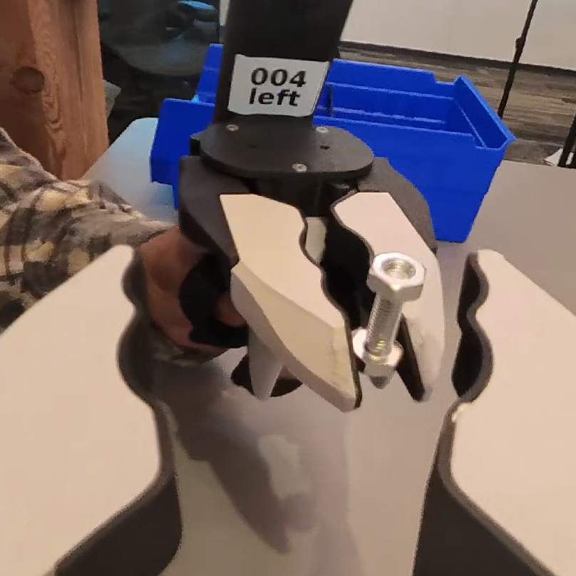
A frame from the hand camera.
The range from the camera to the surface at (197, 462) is 29 centimeters.
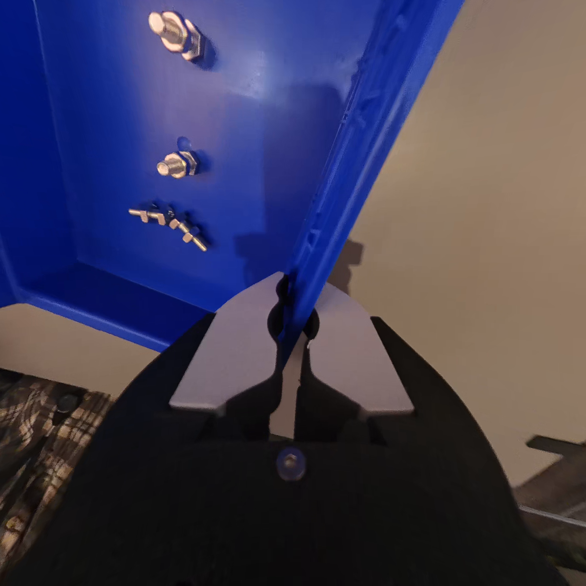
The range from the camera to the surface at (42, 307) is 20 centimeters.
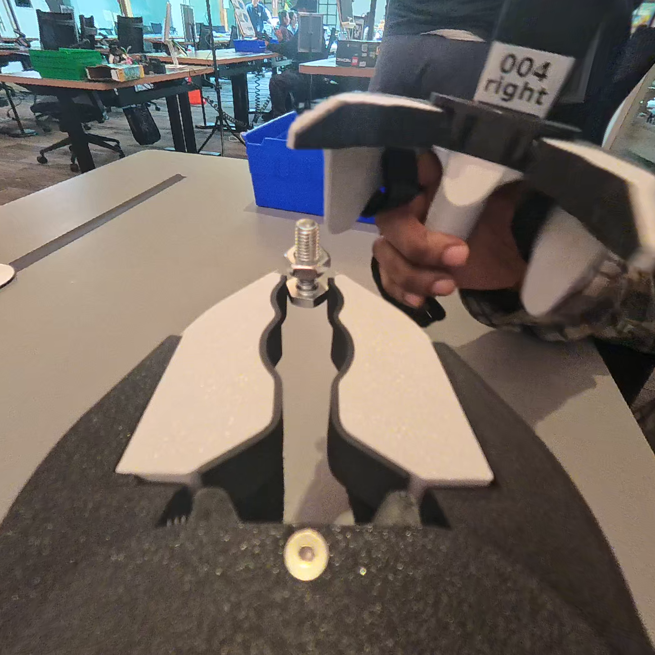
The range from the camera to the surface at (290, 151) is 46 centimeters.
